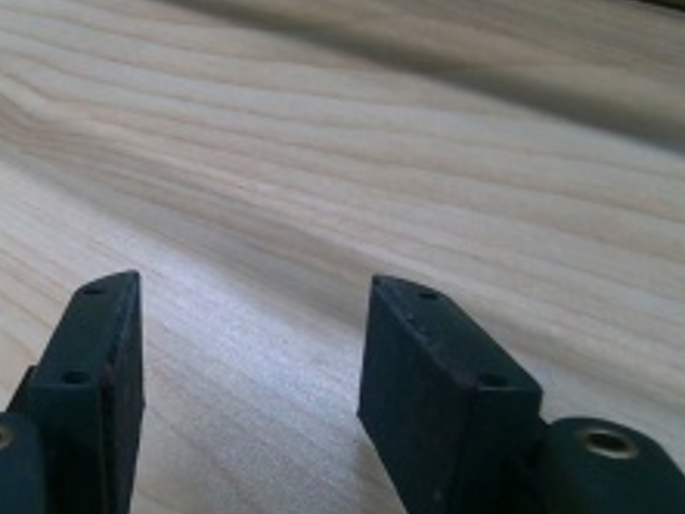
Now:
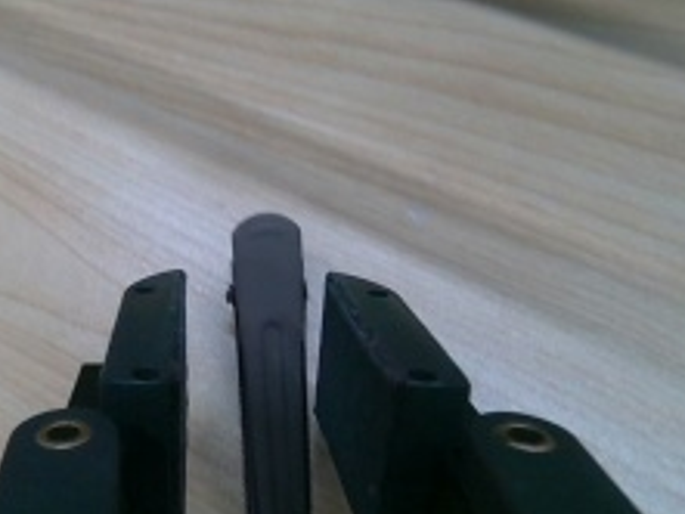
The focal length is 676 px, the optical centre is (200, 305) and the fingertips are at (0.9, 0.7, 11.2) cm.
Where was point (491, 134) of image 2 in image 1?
[623, 279]
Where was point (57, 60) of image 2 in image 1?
[131, 189]
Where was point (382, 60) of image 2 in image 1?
[488, 191]
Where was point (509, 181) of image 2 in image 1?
[652, 335]
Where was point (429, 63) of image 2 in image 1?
[541, 195]
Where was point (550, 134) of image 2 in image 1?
out of view
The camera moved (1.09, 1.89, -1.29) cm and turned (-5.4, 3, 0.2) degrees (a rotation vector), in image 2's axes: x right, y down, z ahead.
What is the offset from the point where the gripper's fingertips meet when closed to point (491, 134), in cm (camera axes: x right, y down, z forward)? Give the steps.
In image 1: (623, 279)
Lens distortion: small
With the camera's turn undone = (623, 279) rotated by (5.4, -3, -0.2) degrees = (578, 215)
Disparity in x = 578 - 491 = 87 px
Pixels from centre = 578 - 200 = 378 px
Depth = (focal length * move right - pixels from centre * move ahead) / disparity = (676 * 1.09 - 378 * (-1.29)) / 87 = (736.84 - (-487.62)) / 87 = 1224.46 / 87 = 14.1 cm
Right of the camera = (x - centre x) * depth / focal length = (491 - 200) * 14.1 / 676 = 6.1 cm
Down from the camera = (y - centre y) * depth / focal length = (134 - 305) * 14.1 / 676 = -3.6 cm
From the fingertips = (right, down, depth) - fingertips = (6.1, -3.6, 14.1) - (0.9, 0.7, 11.2) = (5.2, -4.3, 2.9) cm
Between the fingers? no
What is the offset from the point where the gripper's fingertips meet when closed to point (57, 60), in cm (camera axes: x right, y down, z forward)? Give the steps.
In image 1: (131, 189)
Lens distortion: small
With the camera's turn undone = (131, 189) rotated by (5.4, -3, -0.2) degrees = (93, 121)
Disparity in y = 121 - 60 = 61 px
Pixels from centre = 121 - 305 = -184 px
Depth = (focal length * move down - pixels from centre * move ahead) / disparity = (676 * 1.89 - (-184) * (-1.29)) / 61 = (1277.64 - 237.36) / 61 = 1040.28 / 61 = 17.1 cm
Right of the camera = (x - centre x) * depth / focal length = (57 - 200) * 17.1 / 676 = -3.6 cm
Down from the camera = (y - centre y) * depth / focal length = (60 - 305) * 17.1 / 676 = -6.2 cm
From the fingertips = (right, down, depth) - fingertips = (-3.6, -6.2, 17.1) - (0.9, 0.7, 11.2) = (-4.5, -6.9, 5.9) cm
Between the fingers? no
